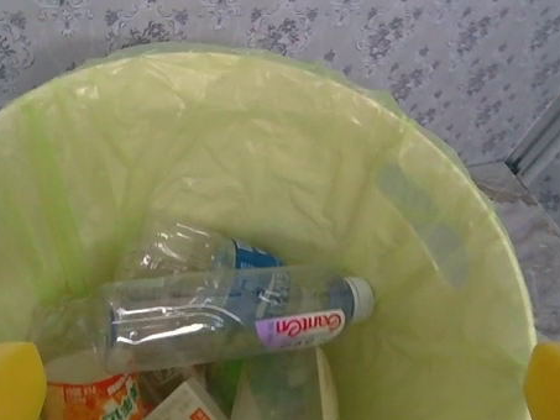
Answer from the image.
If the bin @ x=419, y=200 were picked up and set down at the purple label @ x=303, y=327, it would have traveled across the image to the left.
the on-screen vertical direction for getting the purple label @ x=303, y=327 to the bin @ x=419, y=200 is up
